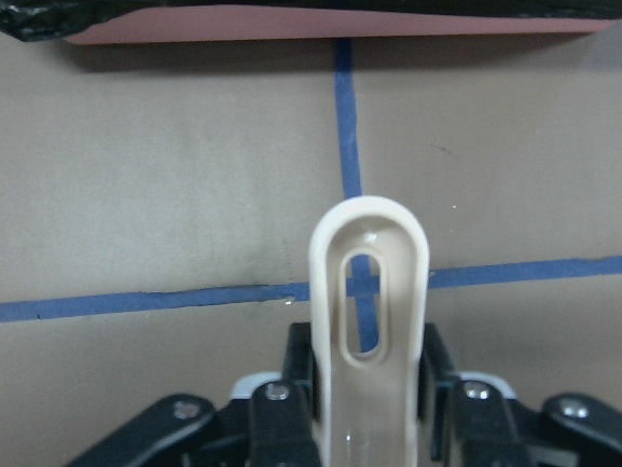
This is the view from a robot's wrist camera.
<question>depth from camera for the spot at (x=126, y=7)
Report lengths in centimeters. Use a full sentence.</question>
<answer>The estimated depth of the spot at (x=126, y=7) from the camera is 21.3 centimetres.</answer>
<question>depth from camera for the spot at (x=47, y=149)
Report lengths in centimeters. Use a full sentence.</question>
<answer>The estimated depth of the spot at (x=47, y=149) from the camera is 26.9 centimetres.</answer>
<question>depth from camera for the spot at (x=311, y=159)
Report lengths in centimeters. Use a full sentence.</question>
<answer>The estimated depth of the spot at (x=311, y=159) from the camera is 26.6 centimetres.</answer>
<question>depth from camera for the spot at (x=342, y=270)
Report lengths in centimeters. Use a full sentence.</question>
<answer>The estimated depth of the spot at (x=342, y=270) from the camera is 15.9 centimetres.</answer>
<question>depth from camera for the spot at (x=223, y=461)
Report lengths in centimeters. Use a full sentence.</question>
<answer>The estimated depth of the spot at (x=223, y=461) from the camera is 10.3 centimetres.</answer>
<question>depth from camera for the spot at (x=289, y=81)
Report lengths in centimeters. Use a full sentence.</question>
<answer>The estimated depth of the spot at (x=289, y=81) from the camera is 26.8 centimetres.</answer>
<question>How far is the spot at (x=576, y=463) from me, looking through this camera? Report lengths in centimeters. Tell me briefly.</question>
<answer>The camera depth at the spot at (x=576, y=463) is 9.8 centimetres.</answer>
